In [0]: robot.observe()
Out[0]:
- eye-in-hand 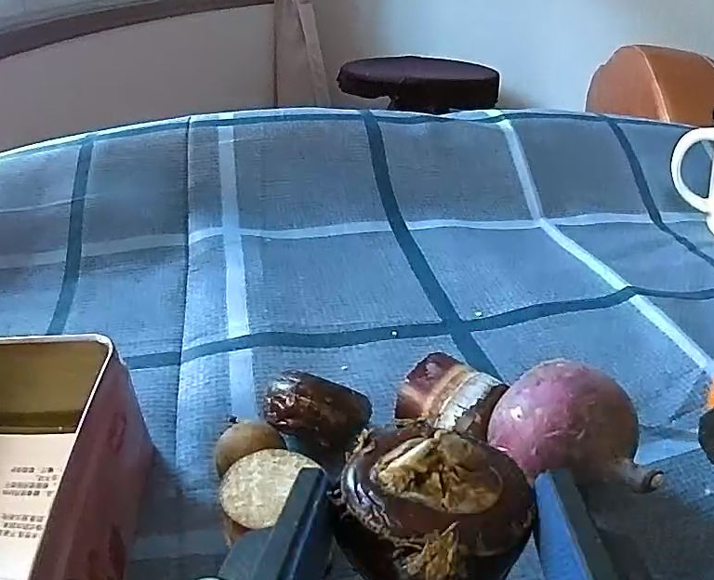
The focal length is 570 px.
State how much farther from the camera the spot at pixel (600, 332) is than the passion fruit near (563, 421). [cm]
It's 10.8 cm farther away.
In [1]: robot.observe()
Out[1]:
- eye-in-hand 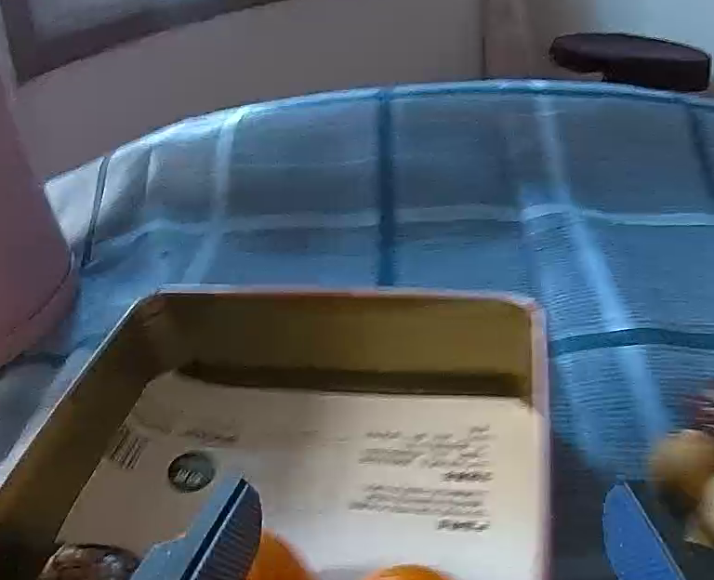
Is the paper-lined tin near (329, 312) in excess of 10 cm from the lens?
yes
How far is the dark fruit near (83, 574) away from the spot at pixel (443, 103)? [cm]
About 32.8 cm apart.
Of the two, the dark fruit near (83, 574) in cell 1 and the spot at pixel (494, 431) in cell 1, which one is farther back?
It's the spot at pixel (494, 431) in cell 1.
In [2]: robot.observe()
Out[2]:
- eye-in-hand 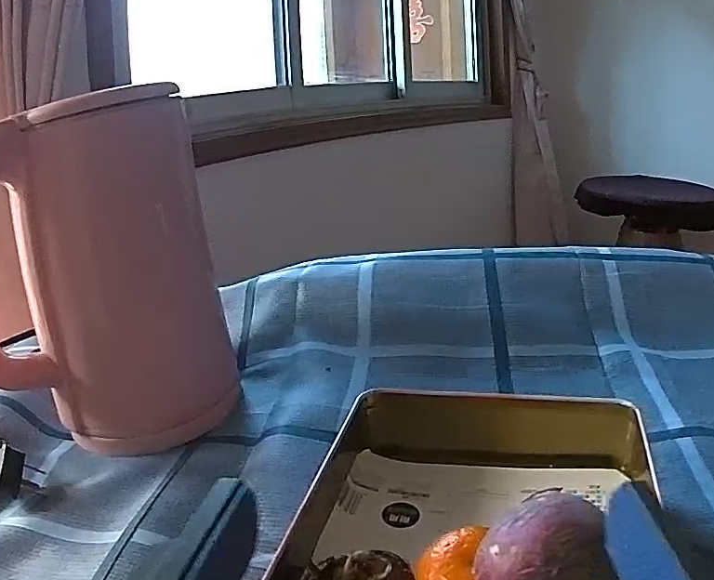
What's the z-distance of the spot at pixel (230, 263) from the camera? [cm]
I'd say 135.4 cm.
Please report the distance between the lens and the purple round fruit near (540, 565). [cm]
15.1 cm.
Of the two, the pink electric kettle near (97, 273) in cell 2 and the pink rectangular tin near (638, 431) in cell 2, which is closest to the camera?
It's the pink rectangular tin.
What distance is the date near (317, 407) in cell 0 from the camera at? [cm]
Estimated at 18.8 cm.
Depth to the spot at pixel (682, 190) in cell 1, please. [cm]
30.8 cm.
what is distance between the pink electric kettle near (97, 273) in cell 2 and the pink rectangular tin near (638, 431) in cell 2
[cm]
Somewhere around 31.6 cm.
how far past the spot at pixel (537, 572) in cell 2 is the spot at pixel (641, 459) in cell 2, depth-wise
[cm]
Estimated 9.1 cm.
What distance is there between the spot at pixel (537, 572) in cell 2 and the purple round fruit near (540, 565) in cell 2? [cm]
Approximately 0.2 cm.
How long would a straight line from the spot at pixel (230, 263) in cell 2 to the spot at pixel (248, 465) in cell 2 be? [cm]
They're about 106.6 cm apart.
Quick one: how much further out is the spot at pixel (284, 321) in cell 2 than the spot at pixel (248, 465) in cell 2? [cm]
Around 14.1 cm deeper.
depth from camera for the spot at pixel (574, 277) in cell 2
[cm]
The camera is 45.5 cm from the spot at pixel (574, 277) in cell 2.
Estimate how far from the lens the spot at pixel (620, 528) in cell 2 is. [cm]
About 9.4 cm from the camera.
